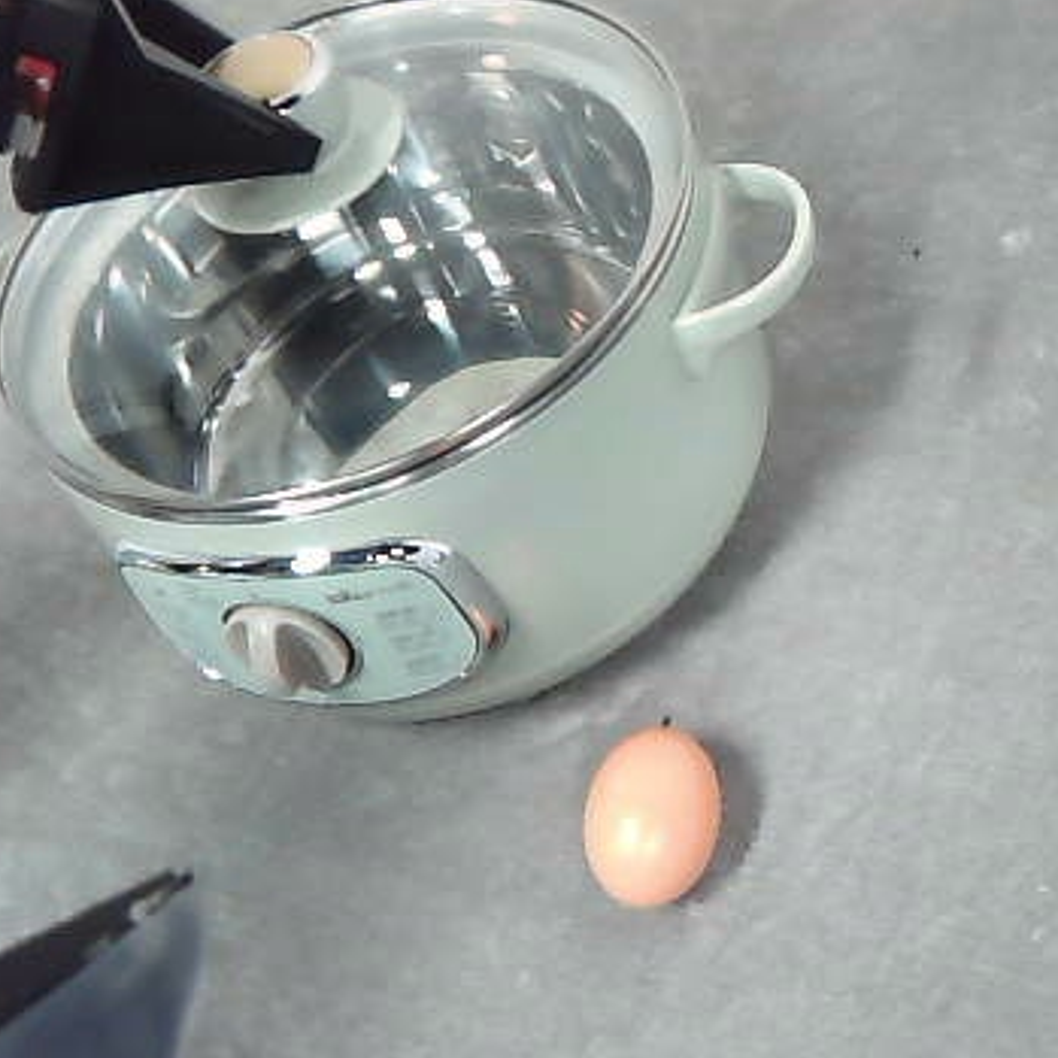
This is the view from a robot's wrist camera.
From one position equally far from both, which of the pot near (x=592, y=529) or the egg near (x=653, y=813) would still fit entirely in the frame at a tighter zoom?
the egg
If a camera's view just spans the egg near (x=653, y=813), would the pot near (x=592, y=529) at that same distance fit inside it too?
no
